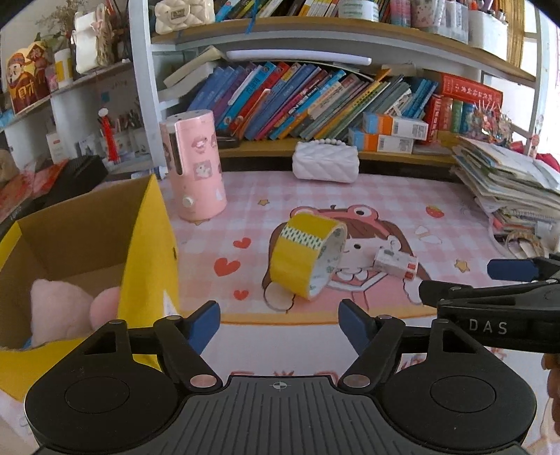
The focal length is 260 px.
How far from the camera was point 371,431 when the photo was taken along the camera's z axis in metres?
0.041

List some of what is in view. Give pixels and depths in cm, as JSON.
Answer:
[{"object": "tape roll", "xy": [308, 257], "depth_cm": 23.3}]

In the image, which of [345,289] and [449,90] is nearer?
[345,289]

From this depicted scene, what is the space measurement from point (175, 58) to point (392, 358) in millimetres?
781

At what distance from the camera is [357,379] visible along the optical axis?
60 millimetres

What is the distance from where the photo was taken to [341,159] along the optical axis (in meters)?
0.456

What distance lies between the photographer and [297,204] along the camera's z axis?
43.6 cm

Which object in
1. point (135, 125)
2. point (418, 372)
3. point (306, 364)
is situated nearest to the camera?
point (418, 372)

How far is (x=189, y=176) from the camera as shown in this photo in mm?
356

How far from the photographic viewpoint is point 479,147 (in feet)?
1.209

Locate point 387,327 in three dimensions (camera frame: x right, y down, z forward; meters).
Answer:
(0.039, 0.032, 0.088)

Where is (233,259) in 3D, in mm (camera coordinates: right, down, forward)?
(-62, 23, 334)

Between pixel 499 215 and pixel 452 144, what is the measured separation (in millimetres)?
291

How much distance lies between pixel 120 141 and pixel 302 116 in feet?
1.901

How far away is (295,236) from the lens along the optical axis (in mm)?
242

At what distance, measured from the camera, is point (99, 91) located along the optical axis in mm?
677

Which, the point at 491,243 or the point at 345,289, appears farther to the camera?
the point at 491,243

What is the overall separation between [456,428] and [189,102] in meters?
0.703
